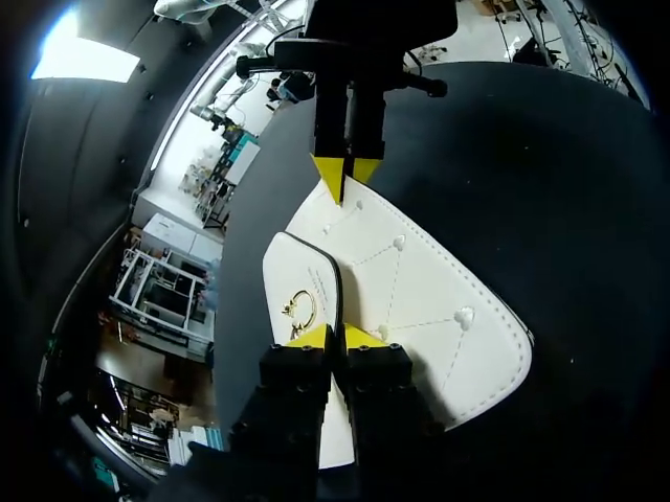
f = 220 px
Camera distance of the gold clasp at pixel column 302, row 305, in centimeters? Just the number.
13.6

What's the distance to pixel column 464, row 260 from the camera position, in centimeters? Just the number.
12.1

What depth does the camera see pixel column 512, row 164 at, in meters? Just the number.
0.109

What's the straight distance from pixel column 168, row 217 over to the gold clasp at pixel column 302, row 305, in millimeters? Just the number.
5735

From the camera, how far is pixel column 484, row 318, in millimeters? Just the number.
73

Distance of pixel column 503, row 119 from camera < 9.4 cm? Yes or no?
no

